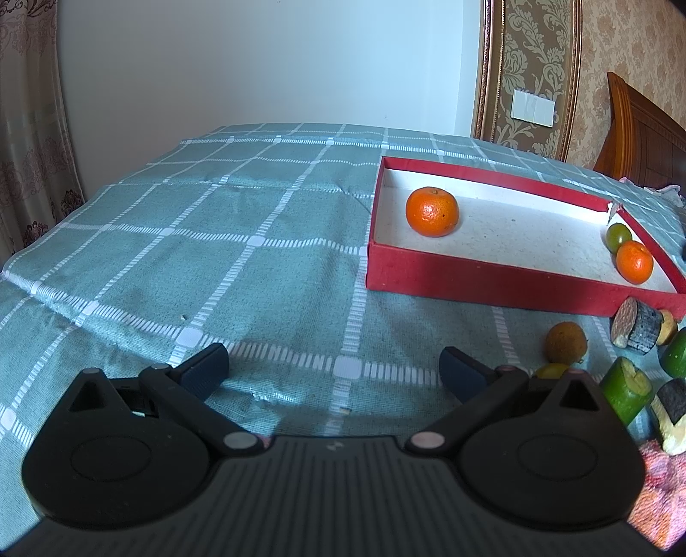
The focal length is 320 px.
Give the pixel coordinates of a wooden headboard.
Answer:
[643,128]

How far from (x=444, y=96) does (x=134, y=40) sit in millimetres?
912

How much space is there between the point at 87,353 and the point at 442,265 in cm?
21.7

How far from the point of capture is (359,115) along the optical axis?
0.808 m

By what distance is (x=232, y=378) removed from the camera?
143 millimetres

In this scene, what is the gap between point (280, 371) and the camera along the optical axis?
0.148 metres

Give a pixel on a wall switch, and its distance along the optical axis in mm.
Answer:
(534,107), 724 mm

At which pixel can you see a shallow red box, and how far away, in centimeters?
[471,279], 17.7 centimeters

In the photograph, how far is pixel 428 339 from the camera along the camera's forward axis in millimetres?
167

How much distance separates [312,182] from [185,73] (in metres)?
0.674

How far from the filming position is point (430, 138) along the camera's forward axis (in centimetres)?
55.9

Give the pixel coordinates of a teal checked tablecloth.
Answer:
[214, 239]

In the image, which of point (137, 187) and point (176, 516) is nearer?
point (176, 516)

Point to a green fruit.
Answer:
(619,236)

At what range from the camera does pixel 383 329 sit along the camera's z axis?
0.567ft

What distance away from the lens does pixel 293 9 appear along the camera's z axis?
0.618 meters

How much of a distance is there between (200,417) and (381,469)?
0.148 feet

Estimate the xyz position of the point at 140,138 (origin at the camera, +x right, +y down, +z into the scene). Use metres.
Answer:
(-0.572, -0.393, 0.759)

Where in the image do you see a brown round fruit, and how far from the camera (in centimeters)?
(565, 342), 13.8 centimeters

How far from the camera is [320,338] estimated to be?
167 millimetres

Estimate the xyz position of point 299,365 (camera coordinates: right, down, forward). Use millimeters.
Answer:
(-17, 46, 152)

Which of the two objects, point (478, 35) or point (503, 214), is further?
point (478, 35)

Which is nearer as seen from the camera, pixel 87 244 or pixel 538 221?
pixel 87 244
